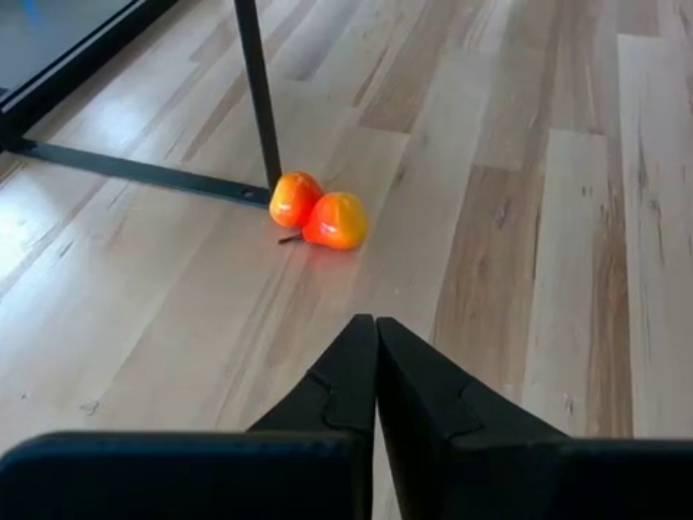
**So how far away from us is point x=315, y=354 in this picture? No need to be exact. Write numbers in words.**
Two hundred eighteen millimetres

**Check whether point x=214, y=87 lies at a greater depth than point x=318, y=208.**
Yes

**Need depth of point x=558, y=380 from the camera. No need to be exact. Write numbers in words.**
Two hundred six millimetres

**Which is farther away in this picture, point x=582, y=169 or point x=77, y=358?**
Point x=582, y=169

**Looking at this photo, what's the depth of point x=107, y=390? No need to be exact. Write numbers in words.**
Two hundred nine millimetres

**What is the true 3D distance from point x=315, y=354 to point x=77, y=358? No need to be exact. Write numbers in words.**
One hundred sixteen millimetres

